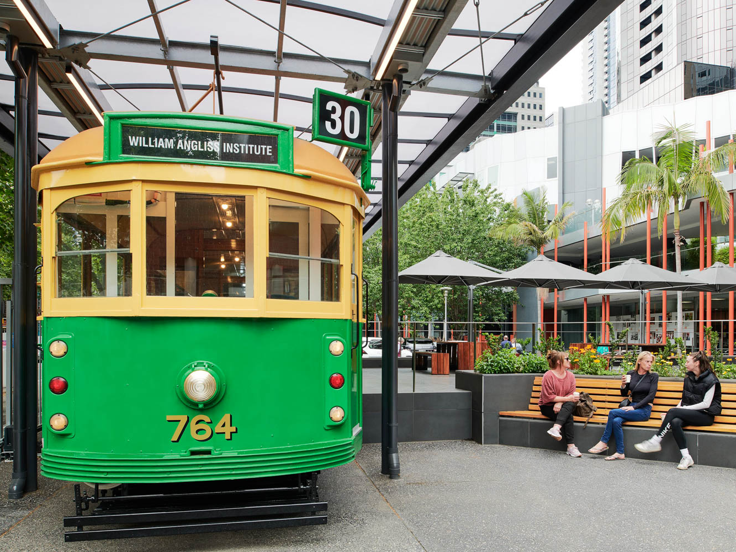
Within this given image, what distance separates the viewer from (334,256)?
5274 millimetres

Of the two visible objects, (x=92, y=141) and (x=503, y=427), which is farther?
(x=503, y=427)

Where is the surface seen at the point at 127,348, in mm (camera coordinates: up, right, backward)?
(-522, -1739, -4596)

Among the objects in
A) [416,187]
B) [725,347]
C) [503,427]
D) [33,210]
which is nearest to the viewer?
[33,210]

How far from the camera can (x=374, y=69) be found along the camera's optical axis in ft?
24.0

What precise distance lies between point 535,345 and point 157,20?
806 centimetres

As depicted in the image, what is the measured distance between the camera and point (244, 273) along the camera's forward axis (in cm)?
479

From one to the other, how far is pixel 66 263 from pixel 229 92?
4554 mm

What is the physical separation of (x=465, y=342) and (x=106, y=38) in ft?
30.5

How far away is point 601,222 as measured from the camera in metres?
25.6

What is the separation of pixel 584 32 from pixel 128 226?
4.62 meters

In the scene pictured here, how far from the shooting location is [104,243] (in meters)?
4.76

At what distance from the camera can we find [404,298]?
3039 cm

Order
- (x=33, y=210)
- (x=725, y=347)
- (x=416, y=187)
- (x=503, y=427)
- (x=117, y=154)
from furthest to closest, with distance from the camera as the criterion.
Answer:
(x=725, y=347) > (x=416, y=187) > (x=503, y=427) > (x=33, y=210) > (x=117, y=154)

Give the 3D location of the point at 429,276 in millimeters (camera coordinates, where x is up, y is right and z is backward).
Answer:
(-6, 1305, -13206)

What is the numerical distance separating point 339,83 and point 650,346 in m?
11.3

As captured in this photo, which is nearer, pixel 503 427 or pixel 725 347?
pixel 503 427

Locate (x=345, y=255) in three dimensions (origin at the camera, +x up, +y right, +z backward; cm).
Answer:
(17, -19, -537)

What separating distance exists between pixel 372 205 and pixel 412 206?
17.5m

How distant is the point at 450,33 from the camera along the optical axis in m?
6.84

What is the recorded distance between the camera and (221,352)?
4.70 m

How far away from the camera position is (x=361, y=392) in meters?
5.97

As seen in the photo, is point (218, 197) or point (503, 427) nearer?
point (218, 197)
